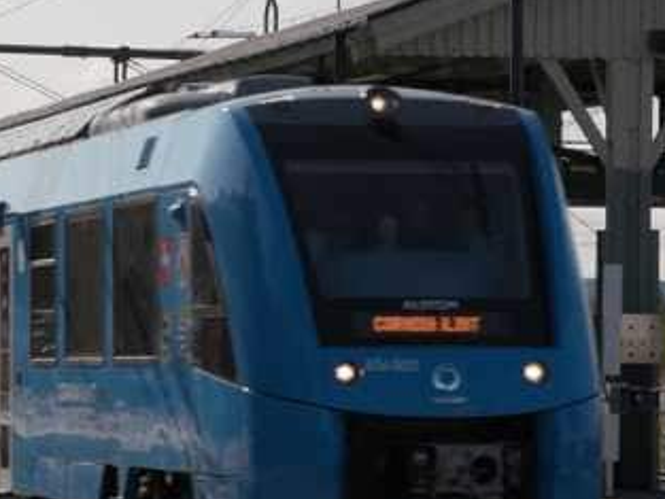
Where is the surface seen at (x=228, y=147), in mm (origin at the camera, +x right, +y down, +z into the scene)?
(-625, -612, 16784)

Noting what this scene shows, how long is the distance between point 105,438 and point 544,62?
28.4ft

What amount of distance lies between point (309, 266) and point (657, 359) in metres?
10.3

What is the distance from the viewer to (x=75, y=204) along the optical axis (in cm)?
1944

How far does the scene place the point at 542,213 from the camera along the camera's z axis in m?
17.2

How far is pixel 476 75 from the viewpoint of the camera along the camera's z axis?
28.6m

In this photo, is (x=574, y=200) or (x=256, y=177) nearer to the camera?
(x=256, y=177)

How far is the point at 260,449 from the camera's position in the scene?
16062mm

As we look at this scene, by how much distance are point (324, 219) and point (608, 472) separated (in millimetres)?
9289

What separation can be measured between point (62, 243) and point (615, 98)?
8185mm

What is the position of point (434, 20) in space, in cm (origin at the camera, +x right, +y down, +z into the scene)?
(91, -205, 2506)

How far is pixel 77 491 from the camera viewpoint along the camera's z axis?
19242mm

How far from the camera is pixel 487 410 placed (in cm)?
1648

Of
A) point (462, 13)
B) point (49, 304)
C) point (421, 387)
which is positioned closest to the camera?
point (421, 387)

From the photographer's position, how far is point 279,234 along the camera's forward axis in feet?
53.7

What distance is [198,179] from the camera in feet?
55.9

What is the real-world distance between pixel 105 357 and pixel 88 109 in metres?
3.28

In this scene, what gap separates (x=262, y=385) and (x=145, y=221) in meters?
2.20

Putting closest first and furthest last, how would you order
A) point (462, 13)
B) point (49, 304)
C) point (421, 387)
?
point (421, 387) < point (49, 304) < point (462, 13)

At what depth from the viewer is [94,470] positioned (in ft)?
61.8

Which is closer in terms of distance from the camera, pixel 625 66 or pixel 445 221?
pixel 445 221

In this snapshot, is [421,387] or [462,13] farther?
[462,13]

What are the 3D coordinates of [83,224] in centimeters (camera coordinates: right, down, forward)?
(-171, -18, 1922)
